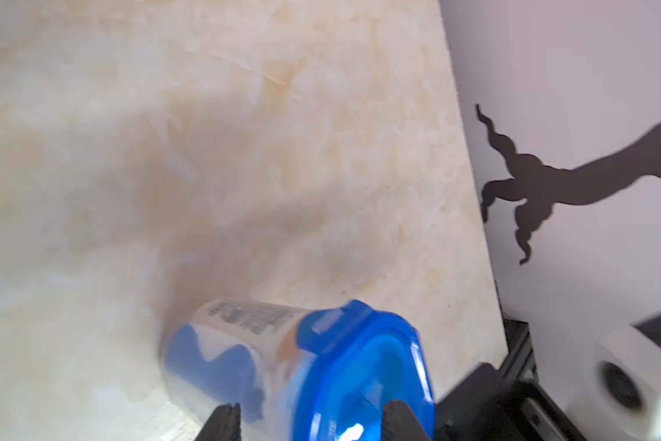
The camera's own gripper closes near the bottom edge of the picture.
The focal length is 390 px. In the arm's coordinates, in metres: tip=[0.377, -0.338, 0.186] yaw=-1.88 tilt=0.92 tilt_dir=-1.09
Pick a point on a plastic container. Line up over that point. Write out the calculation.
Plastic container: at (312, 371)
Spot straight below the gripper: (97, 331)
Gap right in the picture ≈ 0.040 m
Gap up in the picture ≈ -0.003 m
Picture right, in the arm's axes = (cos(yaw), sin(yaw)) = (cos(-1.88), sin(-1.88)) = (-0.304, -0.953)
Picture up, in the arm's axes = (-sin(yaw), cos(yaw)) = (0.953, -0.304)
Move = gap right × picture right + gap up × picture up = 0.040 × (-0.304, -0.953) + (-0.003) × (0.953, -0.304) = (-0.015, -0.037) m
Goal = tip + move = (0.377, -0.338) + (-0.015, -0.037) = (0.362, -0.375) m
Distance to move = √((-0.015)² + (-0.037)²) = 0.040 m
Lined up before moving (within 0.02 m)? 0.040 ≥ 0.02, so no
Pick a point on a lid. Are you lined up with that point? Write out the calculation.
Lid: at (367, 369)
Spot straight below the gripper: (97, 331)
Gap right in the picture ≈ 0.067 m
Gap up in the picture ≈ -0.006 m
Picture right, in the arm's axes = (cos(yaw), sin(yaw)) = (cos(-1.88), sin(-1.88)) = (-0.304, -0.953)
Picture up, in the arm's axes = (-sin(yaw), cos(yaw)) = (0.953, -0.304)
Move = gap right × picture right + gap up × picture up = 0.067 × (-0.304, -0.953) + (-0.006) × (0.953, -0.304) = (-0.026, -0.062) m
Goal = tip + move = (0.377, -0.338) + (-0.026, -0.062) = (0.351, -0.400) m
Distance to move = √((-0.026)² + (-0.062)²) = 0.067 m
Lined up (within 0.02 m)? 0.067 ≥ 0.02, so no
